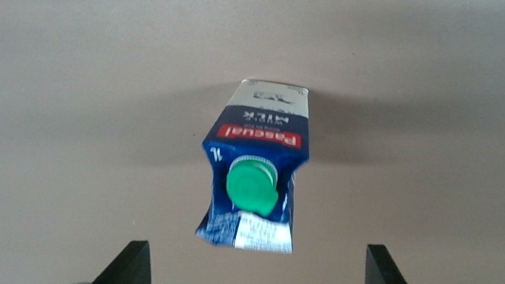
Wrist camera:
**wrist view, fingers at the green cap at pixel x=252, y=174, up or down?
a) up
b) down**
a

**Along the line the hand is pointing, how far ahead of the fingertips does the green cap at pixel x=252, y=174 lie?
a) 4.1 in
b) 2.6 in**
b

**How far do the fingertips need to slide left or right to match up with the green cap at pixel x=252, y=174?**
0.3 in to the left

